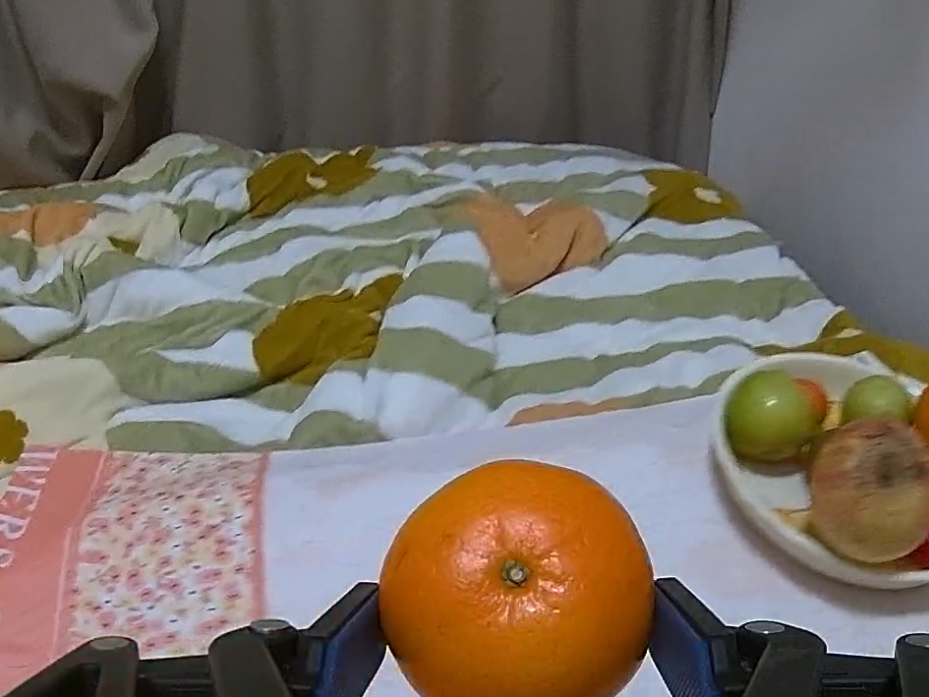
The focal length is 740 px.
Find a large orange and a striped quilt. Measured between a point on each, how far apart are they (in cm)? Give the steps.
Large orange: pixel (516, 599), depth ≈ 12.9 cm
Striped quilt: pixel (210, 297), depth ≈ 84.3 cm
Difference across the image ≈ 42.9 cm
Depth difference = 84.3 − 12.9 = 71.4 cm
Distance = √(difference across the image² + depth difference²) = √(42.9² + 71.4²) = 83.3 cm
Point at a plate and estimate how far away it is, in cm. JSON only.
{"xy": [740, 475], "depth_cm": 39.6}
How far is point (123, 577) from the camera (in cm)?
34.6
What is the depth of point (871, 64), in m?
0.960
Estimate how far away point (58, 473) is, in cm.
40.7
